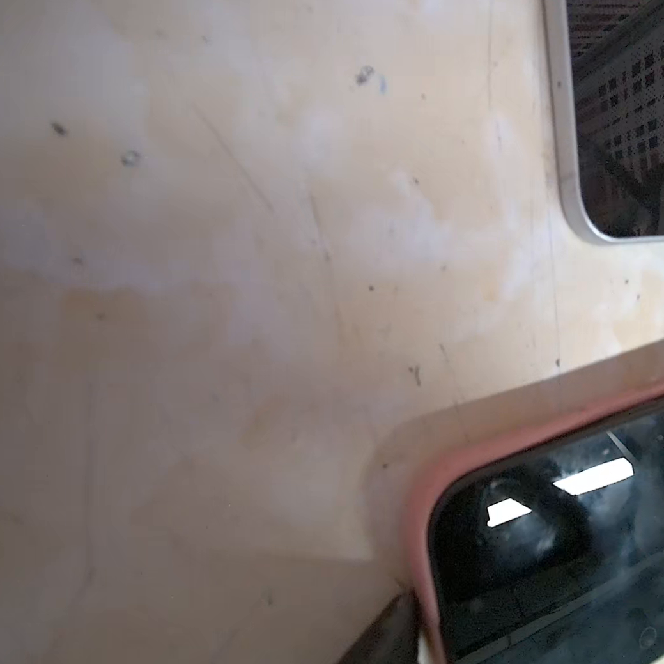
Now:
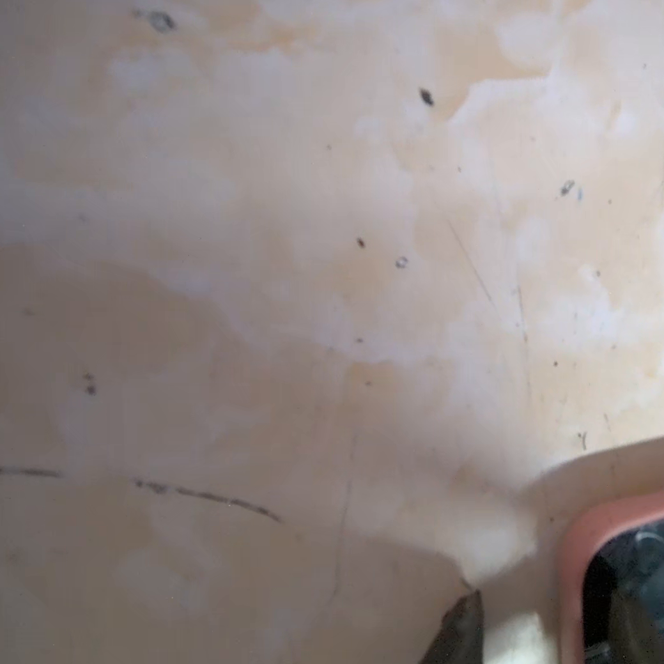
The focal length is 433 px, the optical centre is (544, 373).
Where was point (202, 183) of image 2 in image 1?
out of view
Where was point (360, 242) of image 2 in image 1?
[59, 129]
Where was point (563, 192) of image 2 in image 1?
[360, 80]
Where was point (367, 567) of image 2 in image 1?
[133, 544]
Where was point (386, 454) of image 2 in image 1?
[143, 404]
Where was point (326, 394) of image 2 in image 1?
[32, 332]
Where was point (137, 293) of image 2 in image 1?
out of view
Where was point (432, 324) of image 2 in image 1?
[190, 240]
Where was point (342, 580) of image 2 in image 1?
[97, 564]
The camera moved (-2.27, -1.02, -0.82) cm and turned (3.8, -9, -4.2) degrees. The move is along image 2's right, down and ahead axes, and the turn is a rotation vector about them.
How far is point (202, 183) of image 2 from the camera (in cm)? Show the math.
In image 1: out of view, so can't triangulate
Depth by eye ≈ 7.6 cm
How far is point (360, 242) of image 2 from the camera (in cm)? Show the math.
In image 1: (59, 129)
Lens distortion: small, but non-square pixels can throw off triangulation
Depth by eye ≈ 8.6 cm
